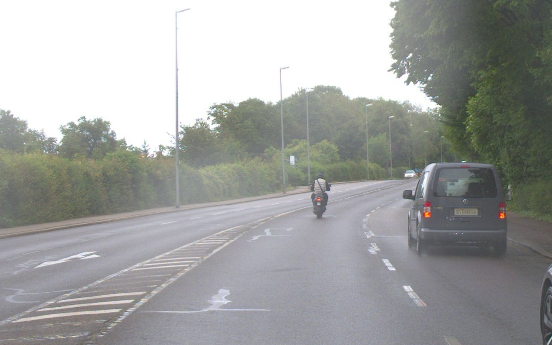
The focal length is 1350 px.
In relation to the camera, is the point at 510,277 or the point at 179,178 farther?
the point at 179,178

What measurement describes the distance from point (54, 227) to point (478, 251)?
2099 centimetres

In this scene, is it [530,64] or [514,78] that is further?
[514,78]

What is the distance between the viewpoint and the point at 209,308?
1532cm

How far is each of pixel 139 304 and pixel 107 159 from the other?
44.8m

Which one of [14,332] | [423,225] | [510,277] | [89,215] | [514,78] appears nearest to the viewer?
[14,332]

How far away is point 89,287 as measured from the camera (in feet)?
61.7

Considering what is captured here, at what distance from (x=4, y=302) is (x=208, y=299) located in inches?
98.7

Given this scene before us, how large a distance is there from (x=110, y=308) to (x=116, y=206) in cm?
4424

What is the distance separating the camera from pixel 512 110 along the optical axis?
147 feet

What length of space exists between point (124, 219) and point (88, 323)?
3927 centimetres

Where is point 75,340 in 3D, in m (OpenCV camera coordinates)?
(-1.82, 1.52, 12.29)

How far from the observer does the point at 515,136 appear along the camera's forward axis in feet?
154

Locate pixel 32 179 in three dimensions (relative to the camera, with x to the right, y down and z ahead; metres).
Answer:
(-8.35, 0.25, 46.65)

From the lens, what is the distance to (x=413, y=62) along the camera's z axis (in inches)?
2741

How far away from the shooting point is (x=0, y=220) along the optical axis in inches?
1725

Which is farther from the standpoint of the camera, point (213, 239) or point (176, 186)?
point (176, 186)

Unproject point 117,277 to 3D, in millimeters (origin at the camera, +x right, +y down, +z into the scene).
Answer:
(-2376, 1571, 20314)

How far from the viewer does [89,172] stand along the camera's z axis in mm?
56219

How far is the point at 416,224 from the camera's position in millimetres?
25710

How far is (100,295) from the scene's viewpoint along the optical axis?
681 inches

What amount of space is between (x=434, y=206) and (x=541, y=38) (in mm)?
12544

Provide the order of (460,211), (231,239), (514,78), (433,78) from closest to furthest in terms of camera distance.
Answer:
(460,211) < (231,239) < (514,78) < (433,78)
